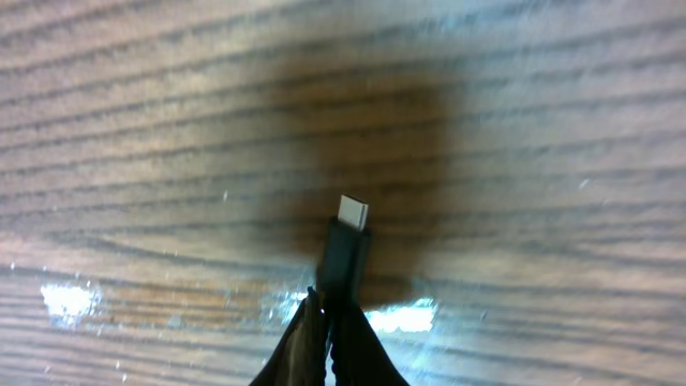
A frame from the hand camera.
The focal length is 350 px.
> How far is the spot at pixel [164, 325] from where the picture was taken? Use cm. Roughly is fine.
11
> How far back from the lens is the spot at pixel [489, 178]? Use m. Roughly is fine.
0.09
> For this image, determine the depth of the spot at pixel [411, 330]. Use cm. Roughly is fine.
10
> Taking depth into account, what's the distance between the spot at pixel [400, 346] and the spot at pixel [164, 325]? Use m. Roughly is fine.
0.08
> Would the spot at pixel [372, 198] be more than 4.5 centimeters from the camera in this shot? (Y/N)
Y
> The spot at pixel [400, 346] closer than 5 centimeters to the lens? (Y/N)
N
